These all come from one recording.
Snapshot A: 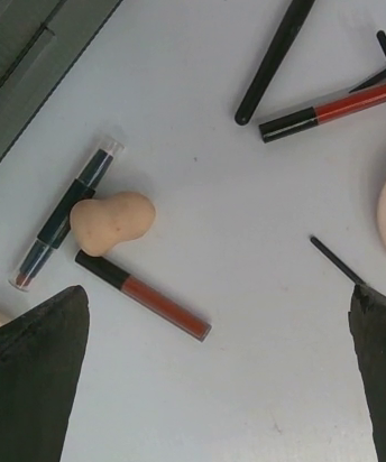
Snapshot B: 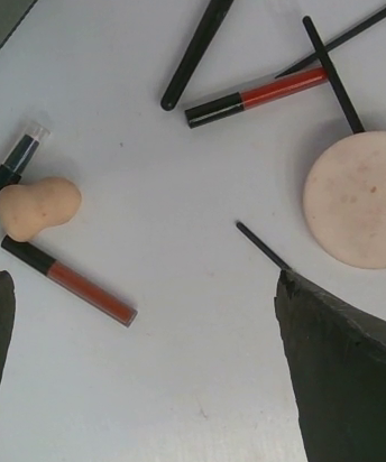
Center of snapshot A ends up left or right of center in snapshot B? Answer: Left
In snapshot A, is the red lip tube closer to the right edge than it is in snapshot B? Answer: Yes
